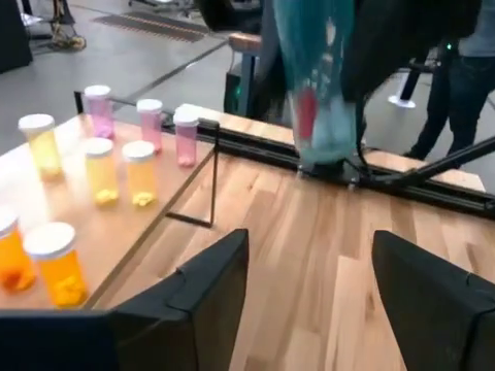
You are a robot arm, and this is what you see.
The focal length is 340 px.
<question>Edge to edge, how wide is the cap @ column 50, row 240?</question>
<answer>2.8cm</answer>
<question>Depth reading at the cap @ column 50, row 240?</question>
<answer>20.4cm</answer>
